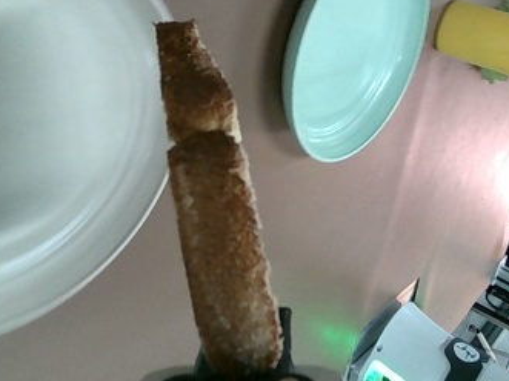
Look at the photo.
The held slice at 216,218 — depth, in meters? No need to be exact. 0.12m from the camera.
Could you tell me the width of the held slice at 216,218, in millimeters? 16mm
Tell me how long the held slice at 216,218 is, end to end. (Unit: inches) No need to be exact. around 3in
